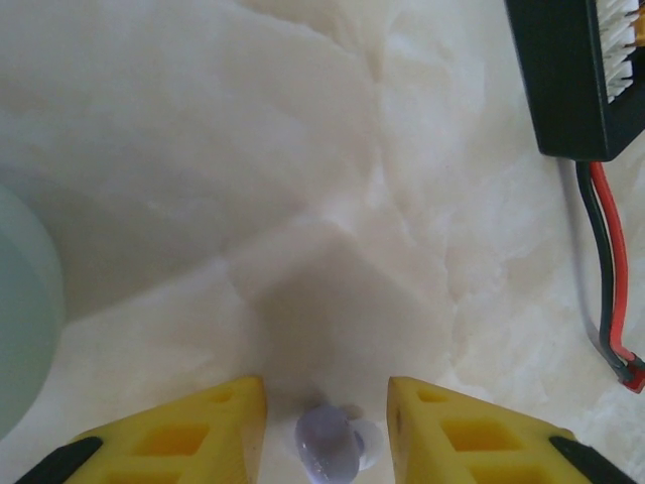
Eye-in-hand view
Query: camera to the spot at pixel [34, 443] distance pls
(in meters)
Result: The spot at pixel [34, 443] sits about 0.072 meters away.
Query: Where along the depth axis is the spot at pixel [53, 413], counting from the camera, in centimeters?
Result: Maybe 7.2 centimeters.
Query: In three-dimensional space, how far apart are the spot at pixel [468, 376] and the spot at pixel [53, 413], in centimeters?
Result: I'd say 11.5 centimeters.
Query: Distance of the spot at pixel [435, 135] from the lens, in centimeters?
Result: Approximately 9.7 centimeters.
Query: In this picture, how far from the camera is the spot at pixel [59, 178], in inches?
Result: About 2.5 inches from the camera.
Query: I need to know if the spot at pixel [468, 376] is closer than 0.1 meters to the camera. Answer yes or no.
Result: No
